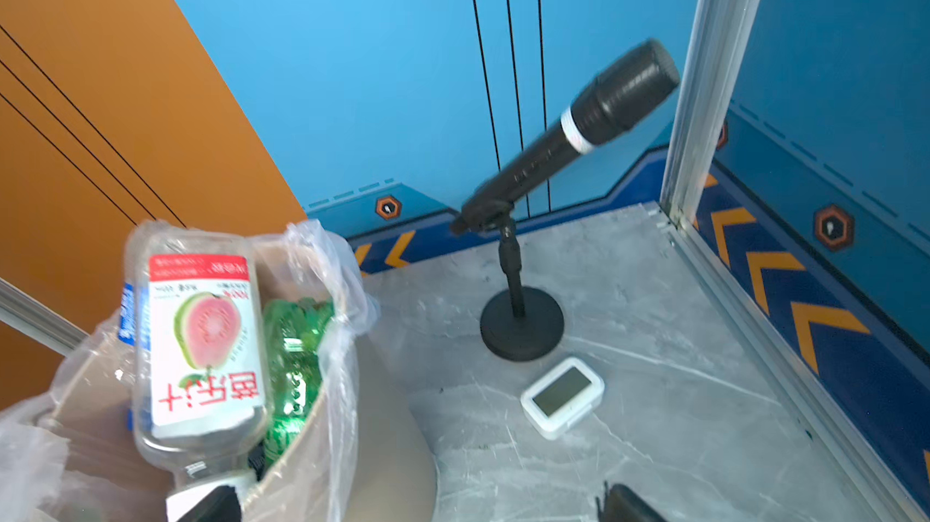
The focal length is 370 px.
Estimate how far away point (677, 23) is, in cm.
44.7
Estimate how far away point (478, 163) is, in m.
0.568
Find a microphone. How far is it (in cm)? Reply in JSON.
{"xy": [630, 89], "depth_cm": 25.0}
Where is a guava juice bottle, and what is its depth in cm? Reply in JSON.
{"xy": [199, 391], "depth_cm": 19.3}
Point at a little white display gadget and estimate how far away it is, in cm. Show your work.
Pixel: (560, 398)
Edge pixels: (531, 421), (593, 372)
Size in the image = √((593 - 531)² + (421 - 372)²) = 79 px
Actual size ≈ 9.0 cm
Depth = focal length · actual size / size in the image = 370 · 9.0 / 79 = 42.2 cm
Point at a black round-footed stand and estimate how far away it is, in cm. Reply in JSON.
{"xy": [520, 323], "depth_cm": 51.0}
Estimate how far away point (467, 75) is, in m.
0.480
